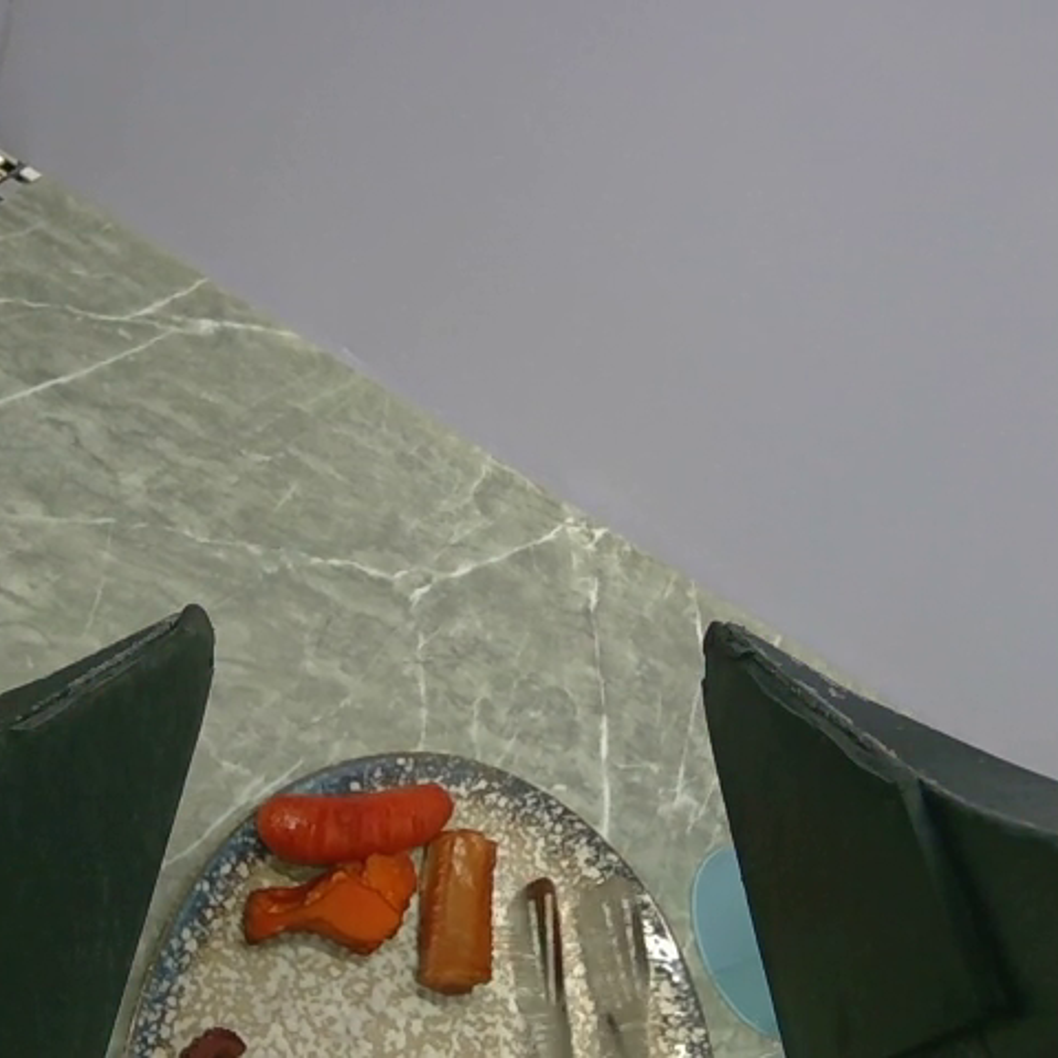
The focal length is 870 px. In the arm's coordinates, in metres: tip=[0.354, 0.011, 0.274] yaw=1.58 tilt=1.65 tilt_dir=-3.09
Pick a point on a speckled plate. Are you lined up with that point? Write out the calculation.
Speckled plate: pixel (298, 997)
Going straight down, the gripper lands at: (80, 1009)
Error right in the picture ≈ 0.077 m
Error up in the picture ≈ 0.015 m
Picture right, in the arm's axes = (cos(yaw), sin(yaw)) = (cos(1.58), sin(1.58)) = (-0.009, 1.000)
Picture up, in the arm's axes = (-sin(yaw), cos(yaw)) = (-1.000, -0.009)
Move = error right * picture right + error up * picture up = 0.077 * (-0.009, 1.000) + 0.015 * (-1.000, -0.009) = (-0.016, 0.077) m
New position = tip + move = (0.354, 0.011) + (-0.016, 0.077) = (0.338, 0.088) m
Length of the move = sqrt((-0.016)^2 + 0.077^2) = 0.079 m
Lined up (within 0.02 m)? 0.079 >= 0.02, so no
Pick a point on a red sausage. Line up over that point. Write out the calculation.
Red sausage: pixel (307, 827)
Going straight down, the gripper lands at: (80, 1009)
Error right in the picture ≈ 0.059 m
Error up in the picture ≈ 0.069 m
Picture right, in the arm's axes = (cos(yaw), sin(yaw)) = (cos(1.58), sin(1.58)) = (-0.009, 1.000)
Picture up, in the arm's axes = (-sin(yaw), cos(yaw)) = (-1.000, -0.009)
Move = error right * picture right + error up * picture up = 0.059 * (-0.009, 1.000) + 0.069 * (-1.000, -0.009) = (-0.070, 0.058) m
New position = tip + move = (0.354, 0.011) + (-0.070, 0.058) = (0.284, 0.069) m
Length of the move = sqrt((-0.070)^2 + 0.058^2) = 0.091 m
Lined up already (within 0.02 m)? 0.091 >= 0.02, so no
